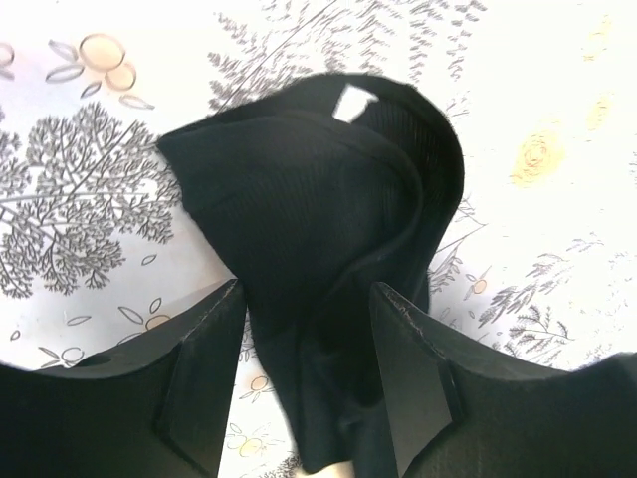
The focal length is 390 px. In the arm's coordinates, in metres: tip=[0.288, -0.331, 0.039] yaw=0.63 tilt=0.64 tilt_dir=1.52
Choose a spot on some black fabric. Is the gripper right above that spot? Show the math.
Black fabric: pixel (317, 206)
Going straight down, the gripper lands at: (295, 276)
Error right in the image ≈ 0.007 m
Error up in the image ≈ 0.030 m
Image right, in the arm's axes = (cos(yaw), sin(yaw)) = (cos(0.63), sin(0.63)) = (0.808, 0.589)
Image up, in the arm's axes = (-sin(yaw), cos(yaw)) = (-0.589, 0.808)
Move = error right · image right + error up · image up = 0.007 · (0.808, 0.589) + 0.030 · (-0.589, 0.808) = (-0.012, 0.028) m
Goal = tip + move = (0.288, -0.331) + (-0.012, 0.028) = (0.276, -0.303) m
Distance to move = √((-0.012)² + 0.028²) = 0.030 m
Lined up (within 0.02 m)? 0.030 ≥ 0.02, so no
